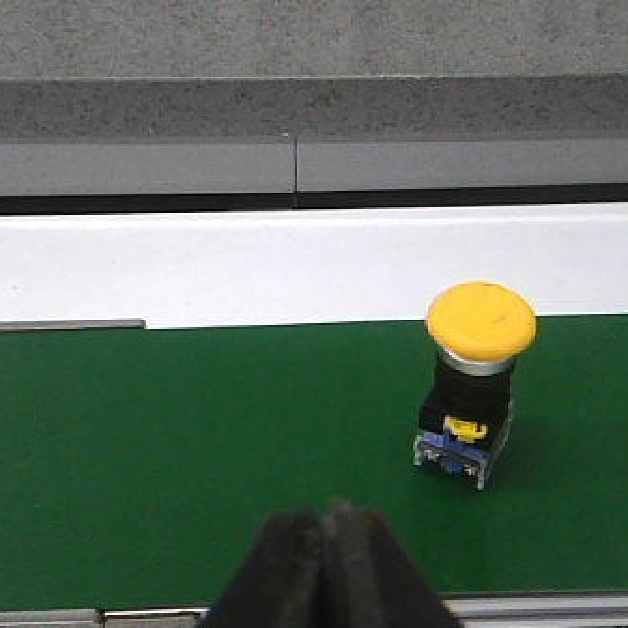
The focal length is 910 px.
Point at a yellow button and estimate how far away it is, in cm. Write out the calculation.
Location: (481, 320)
Edge pixels: (427, 321), (535, 321)
Size in pixels = 535 - 427 = 108 px
Physical size ≈ 3.7 cm
Distance from the camera = focal length · physical size / size in pixels = 910 · 3.7 / 108 = 31.2 cm
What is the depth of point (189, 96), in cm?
55.8
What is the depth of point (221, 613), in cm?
8.6
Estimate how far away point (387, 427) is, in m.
0.385
